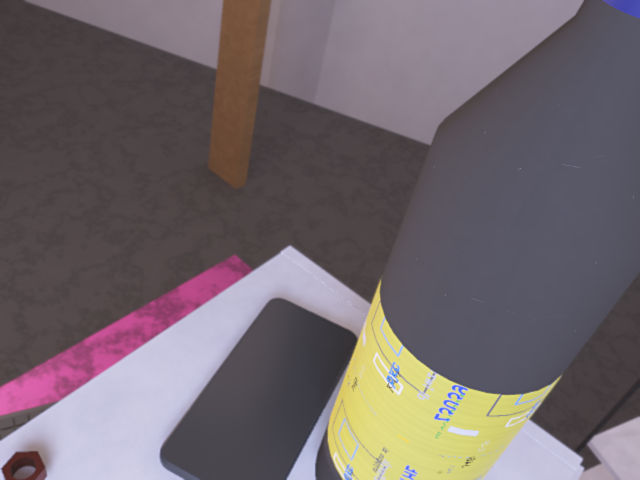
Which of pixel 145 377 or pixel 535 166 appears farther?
pixel 145 377

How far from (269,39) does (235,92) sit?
840 millimetres

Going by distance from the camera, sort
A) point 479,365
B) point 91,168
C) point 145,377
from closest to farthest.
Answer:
point 479,365, point 145,377, point 91,168

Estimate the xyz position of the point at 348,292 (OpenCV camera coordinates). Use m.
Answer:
(0.022, 0.041, 0.490)

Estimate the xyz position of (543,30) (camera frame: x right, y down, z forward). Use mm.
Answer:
(909, -852, 2570)

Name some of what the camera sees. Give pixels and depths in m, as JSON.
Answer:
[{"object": "phone", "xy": [262, 398], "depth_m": 0.397}]

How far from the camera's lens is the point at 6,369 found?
1.759 meters

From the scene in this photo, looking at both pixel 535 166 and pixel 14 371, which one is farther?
pixel 14 371

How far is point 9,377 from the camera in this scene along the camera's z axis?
174.3 cm

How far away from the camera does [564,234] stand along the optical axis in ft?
0.642

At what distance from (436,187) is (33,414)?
33.60 inches

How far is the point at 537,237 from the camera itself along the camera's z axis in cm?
19.7

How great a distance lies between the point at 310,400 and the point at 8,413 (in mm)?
673

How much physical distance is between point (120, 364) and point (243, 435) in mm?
95

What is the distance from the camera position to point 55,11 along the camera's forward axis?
331.4cm

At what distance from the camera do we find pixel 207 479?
0.353 meters

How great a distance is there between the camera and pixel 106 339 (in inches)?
40.65

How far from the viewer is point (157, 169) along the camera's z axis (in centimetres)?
252.4
